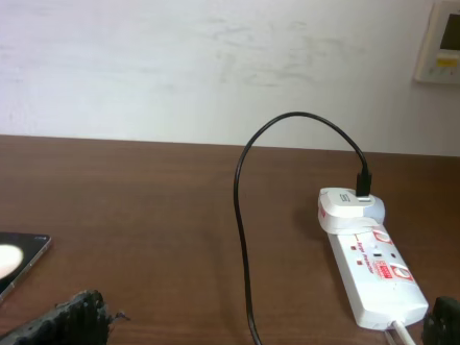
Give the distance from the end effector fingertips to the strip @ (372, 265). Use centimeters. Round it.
26 cm.

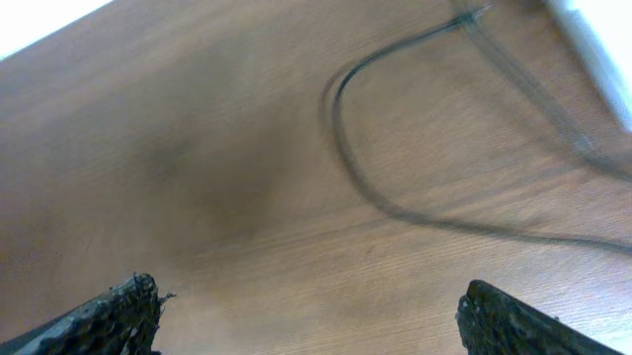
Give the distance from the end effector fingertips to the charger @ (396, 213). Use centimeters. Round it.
19 cm.

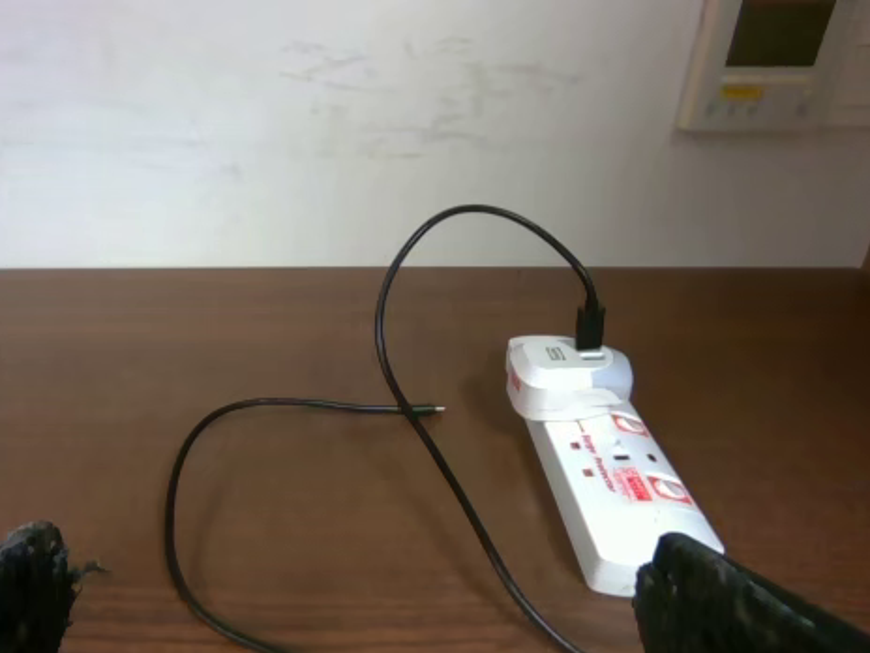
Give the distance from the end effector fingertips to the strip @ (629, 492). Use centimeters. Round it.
26 cm.

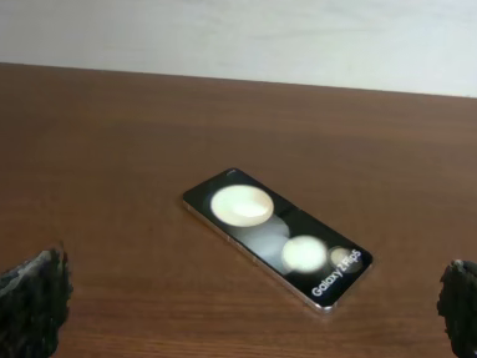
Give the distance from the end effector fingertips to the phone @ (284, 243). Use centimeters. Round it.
24 cm.

